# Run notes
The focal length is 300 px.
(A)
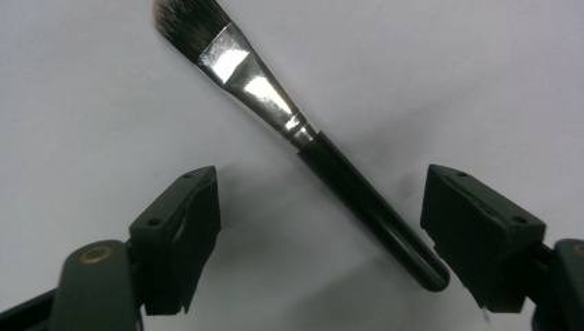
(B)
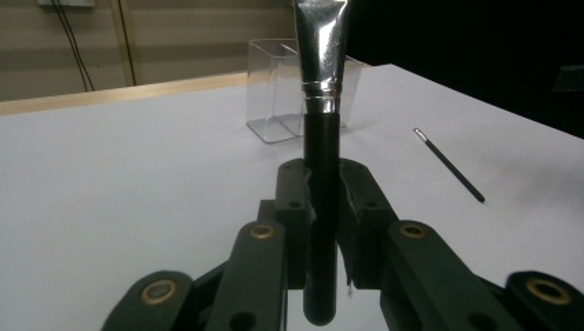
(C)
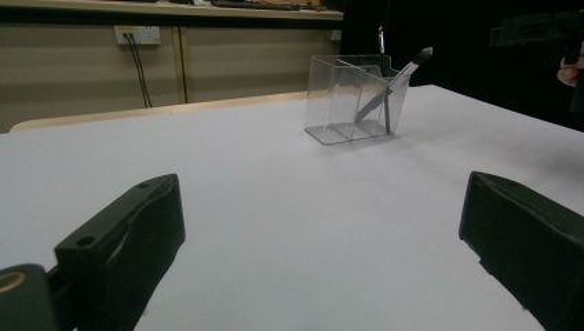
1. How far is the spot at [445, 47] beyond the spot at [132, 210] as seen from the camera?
Roughly 100.3 cm farther from the camera.
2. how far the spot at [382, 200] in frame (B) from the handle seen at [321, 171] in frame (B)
Roughly 1.9 cm in a straight line.
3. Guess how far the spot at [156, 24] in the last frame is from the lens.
Roughly 98.2 cm from the viewpoint.
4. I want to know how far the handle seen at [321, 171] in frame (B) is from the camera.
Around 8.6 cm.
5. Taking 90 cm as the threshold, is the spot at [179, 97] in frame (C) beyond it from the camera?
Yes.
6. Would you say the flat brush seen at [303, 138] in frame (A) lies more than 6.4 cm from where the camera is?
Yes.
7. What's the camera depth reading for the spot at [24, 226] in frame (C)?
Roughly 22.7 cm from the viewpoint.
